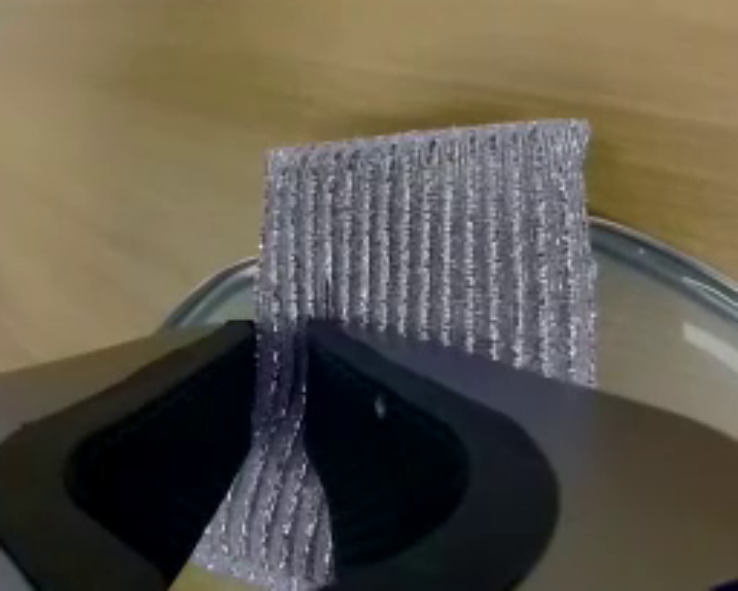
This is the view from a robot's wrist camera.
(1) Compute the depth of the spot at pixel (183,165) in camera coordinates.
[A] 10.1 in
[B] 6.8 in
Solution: B
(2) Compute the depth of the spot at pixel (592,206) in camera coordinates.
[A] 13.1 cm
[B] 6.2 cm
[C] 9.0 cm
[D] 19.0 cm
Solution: A
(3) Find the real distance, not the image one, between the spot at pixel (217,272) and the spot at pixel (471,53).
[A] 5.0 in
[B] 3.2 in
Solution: A
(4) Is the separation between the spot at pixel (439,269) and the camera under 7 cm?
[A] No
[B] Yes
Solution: A
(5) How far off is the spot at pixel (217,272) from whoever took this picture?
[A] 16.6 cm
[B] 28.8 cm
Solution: A
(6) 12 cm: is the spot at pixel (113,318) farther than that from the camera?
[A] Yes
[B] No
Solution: A
